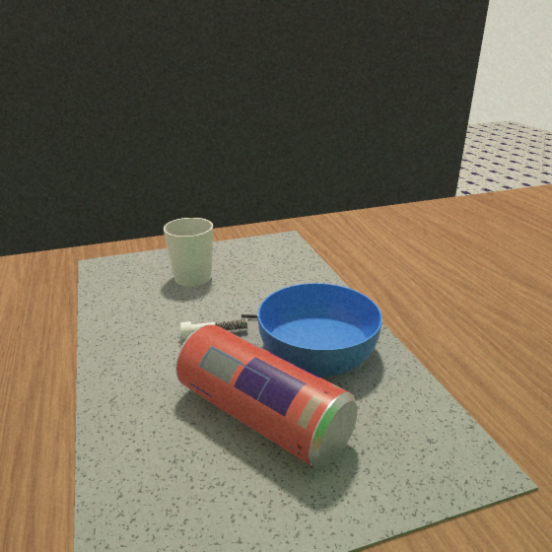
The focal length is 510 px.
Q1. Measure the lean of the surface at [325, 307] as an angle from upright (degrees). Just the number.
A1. 23

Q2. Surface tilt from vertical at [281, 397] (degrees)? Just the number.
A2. 53

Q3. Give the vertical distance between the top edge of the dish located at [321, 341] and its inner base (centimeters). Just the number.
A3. 3.0

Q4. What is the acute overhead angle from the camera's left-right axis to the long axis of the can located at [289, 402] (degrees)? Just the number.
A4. 40

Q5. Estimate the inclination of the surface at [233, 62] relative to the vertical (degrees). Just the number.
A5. 0

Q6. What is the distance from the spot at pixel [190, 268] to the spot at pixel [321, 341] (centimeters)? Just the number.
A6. 17.4

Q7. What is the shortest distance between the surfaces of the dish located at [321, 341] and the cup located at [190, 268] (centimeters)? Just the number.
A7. 11.1

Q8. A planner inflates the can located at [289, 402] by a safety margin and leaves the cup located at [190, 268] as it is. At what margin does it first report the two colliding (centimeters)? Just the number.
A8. 14.2

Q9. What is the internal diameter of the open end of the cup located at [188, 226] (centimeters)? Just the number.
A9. 5.0

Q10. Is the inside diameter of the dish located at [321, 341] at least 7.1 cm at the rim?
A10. yep

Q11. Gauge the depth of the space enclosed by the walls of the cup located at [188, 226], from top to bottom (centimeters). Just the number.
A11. 6.0

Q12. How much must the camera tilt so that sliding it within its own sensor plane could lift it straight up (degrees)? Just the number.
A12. 28

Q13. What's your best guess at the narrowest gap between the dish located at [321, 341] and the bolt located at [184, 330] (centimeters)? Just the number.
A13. 2.0

